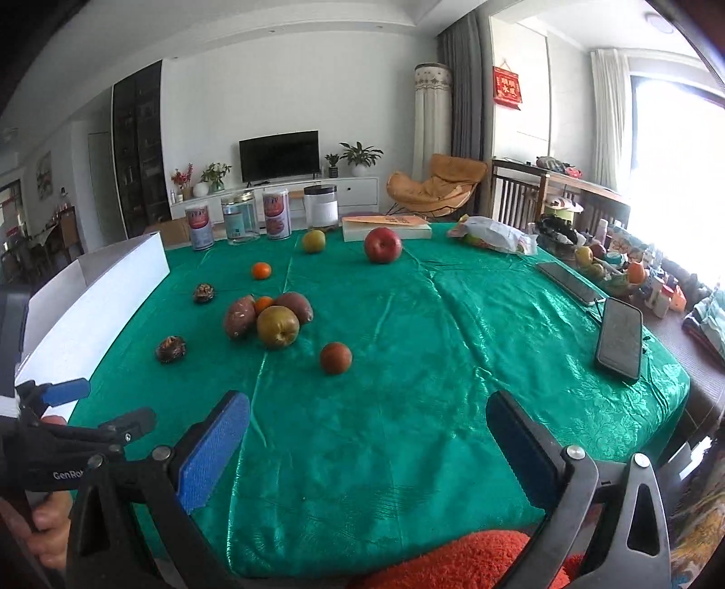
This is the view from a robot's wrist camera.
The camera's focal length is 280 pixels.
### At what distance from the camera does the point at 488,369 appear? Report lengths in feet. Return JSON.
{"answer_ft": 0.9}

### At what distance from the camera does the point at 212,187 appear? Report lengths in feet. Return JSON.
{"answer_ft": 8.3}

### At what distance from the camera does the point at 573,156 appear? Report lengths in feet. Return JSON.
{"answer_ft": 6.9}

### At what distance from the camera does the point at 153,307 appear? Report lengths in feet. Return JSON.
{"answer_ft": 1.3}

